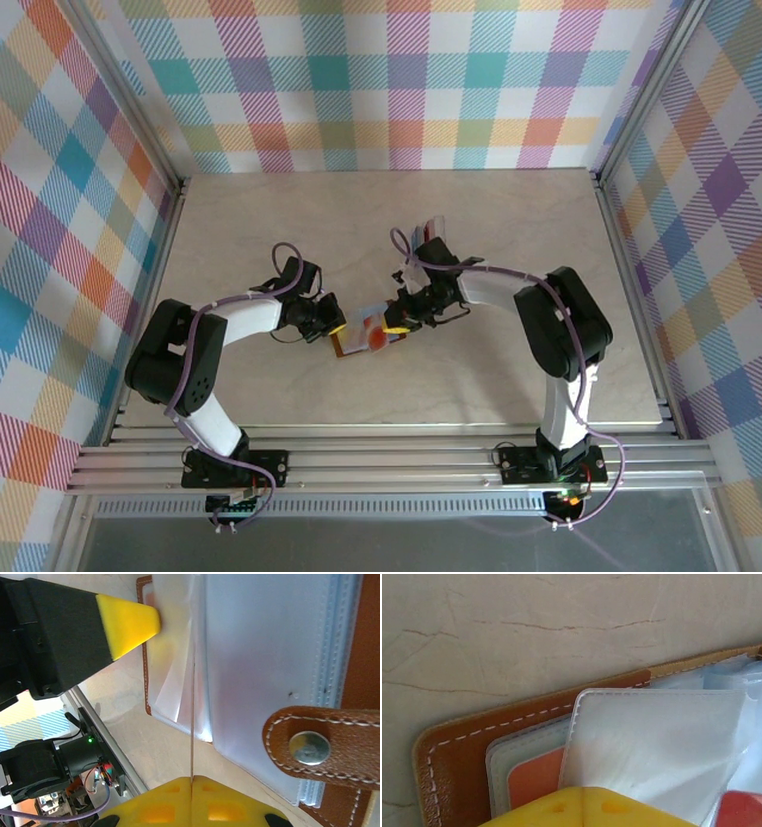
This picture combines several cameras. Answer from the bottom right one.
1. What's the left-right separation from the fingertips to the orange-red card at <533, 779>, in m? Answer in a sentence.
The lateral shift required before the jaws line up with the orange-red card at <533, 779> is 0.010 metres left.
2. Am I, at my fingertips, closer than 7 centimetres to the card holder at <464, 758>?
yes
